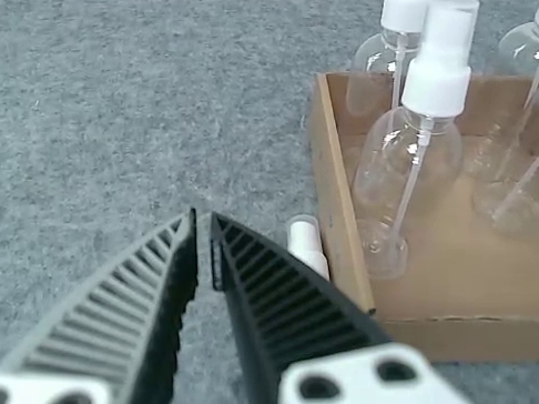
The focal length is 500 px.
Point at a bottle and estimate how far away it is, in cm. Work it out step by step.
Position in the image: (412, 154)
Opposite edges: (380, 118), (461, 157)
Size in the image = sqrt((461 - 380)^2 + (157 - 118)^2) = 90 px
True size: about 4.0 cm
Distance = focal length * true size / size in the image = 500 * 4.0 / 90 = 22.2 cm
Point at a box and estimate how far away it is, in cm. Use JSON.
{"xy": [480, 295], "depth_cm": 28.8}
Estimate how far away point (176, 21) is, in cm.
47.3
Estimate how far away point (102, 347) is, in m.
0.082
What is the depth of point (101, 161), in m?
0.340
